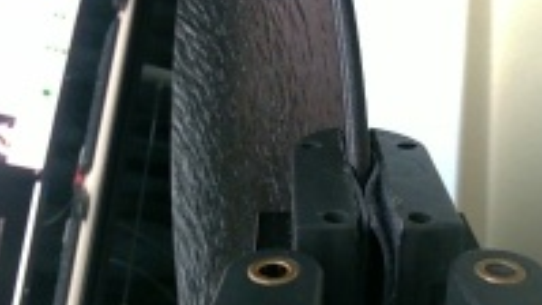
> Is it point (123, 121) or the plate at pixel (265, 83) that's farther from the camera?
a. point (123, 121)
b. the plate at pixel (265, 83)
a. point (123, 121)
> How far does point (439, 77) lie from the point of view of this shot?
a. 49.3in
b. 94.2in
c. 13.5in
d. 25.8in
c. 13.5in
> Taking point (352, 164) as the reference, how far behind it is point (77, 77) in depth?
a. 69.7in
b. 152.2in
a. 69.7in
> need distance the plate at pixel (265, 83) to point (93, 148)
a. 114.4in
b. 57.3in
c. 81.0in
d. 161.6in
b. 57.3in
